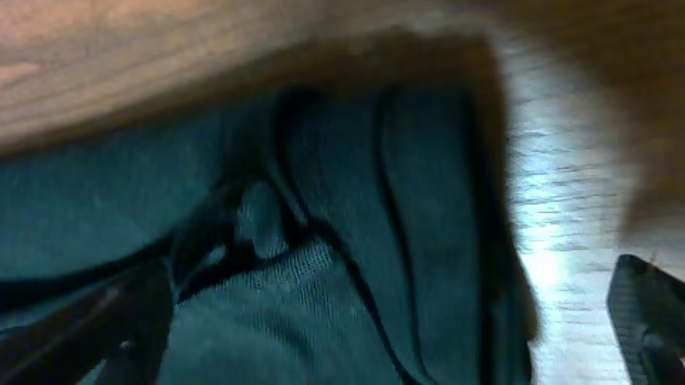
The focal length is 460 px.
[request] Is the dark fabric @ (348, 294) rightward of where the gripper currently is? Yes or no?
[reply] No.
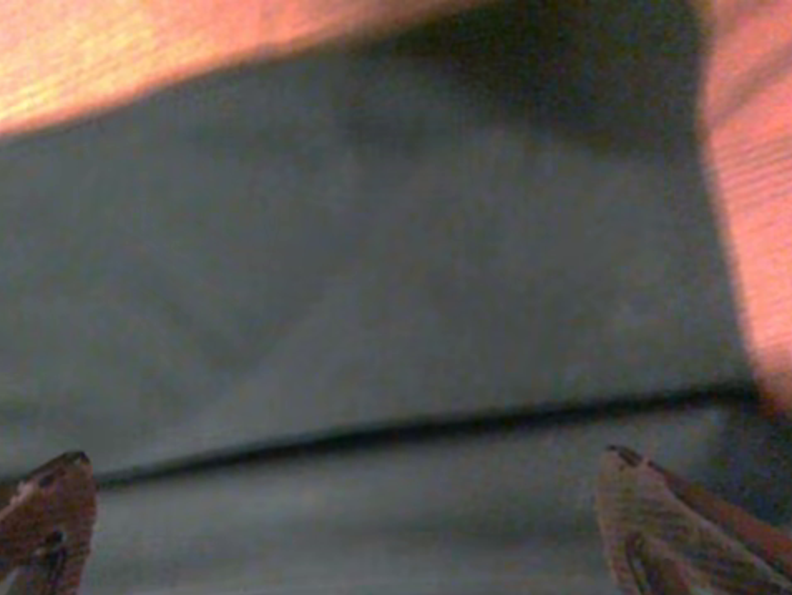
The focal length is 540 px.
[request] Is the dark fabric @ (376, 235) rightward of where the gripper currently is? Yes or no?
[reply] Yes.
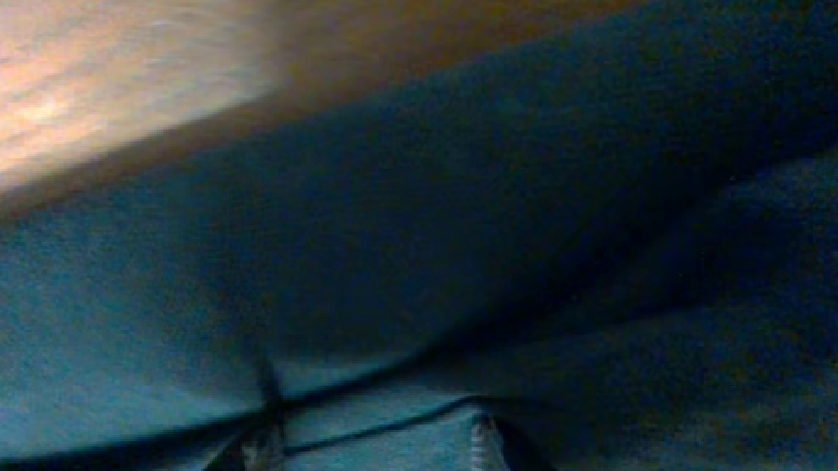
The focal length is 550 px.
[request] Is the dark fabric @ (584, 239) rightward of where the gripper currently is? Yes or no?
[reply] Yes.
